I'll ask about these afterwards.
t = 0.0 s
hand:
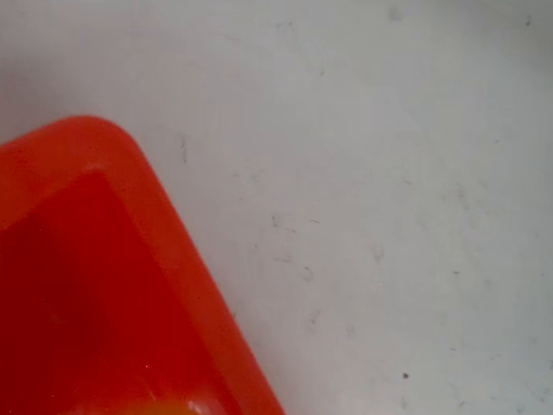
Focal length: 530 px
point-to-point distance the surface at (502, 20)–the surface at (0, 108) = 16.9 cm
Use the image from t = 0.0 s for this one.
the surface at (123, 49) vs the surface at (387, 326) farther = The surface at (387, 326)
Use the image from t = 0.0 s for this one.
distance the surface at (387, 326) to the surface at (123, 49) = 11.1 cm
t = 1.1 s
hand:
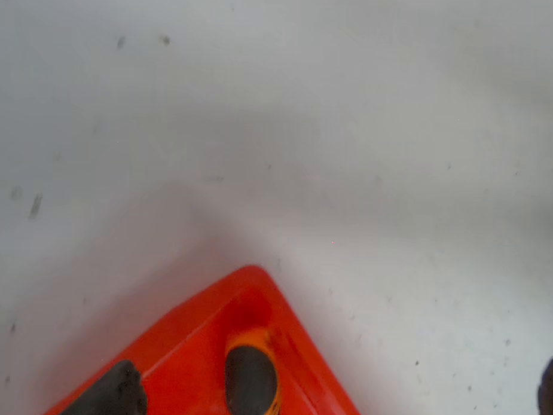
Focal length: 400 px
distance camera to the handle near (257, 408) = 20.0 cm
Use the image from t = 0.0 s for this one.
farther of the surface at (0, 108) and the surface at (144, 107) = The surface at (144, 107)
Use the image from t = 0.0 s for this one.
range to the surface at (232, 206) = 14.9 cm
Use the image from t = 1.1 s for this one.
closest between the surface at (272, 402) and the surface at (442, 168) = The surface at (272, 402)
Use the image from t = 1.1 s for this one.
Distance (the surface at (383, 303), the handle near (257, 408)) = 9.4 cm
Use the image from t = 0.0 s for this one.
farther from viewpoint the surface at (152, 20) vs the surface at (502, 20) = The surface at (502, 20)
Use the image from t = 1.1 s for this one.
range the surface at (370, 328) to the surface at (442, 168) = 11.6 cm
